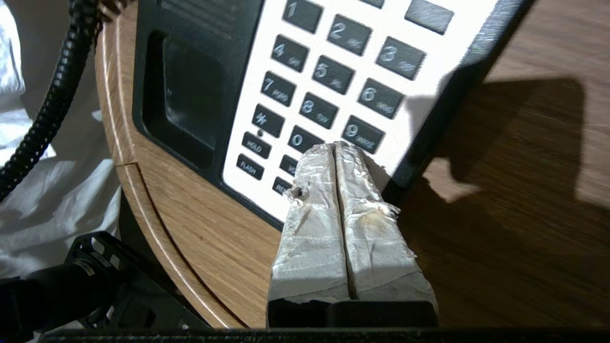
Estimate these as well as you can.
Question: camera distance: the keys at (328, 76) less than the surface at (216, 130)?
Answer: yes

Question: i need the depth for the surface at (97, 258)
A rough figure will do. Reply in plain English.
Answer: It's about 0.47 metres away.

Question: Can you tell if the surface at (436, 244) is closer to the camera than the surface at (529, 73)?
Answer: no

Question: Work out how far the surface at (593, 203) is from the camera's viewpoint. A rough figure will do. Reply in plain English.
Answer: 0.12 metres.

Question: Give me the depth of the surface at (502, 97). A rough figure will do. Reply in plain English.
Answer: It's 0.13 metres away.

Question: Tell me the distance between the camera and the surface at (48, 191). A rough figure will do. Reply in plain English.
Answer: Around 0.53 metres.

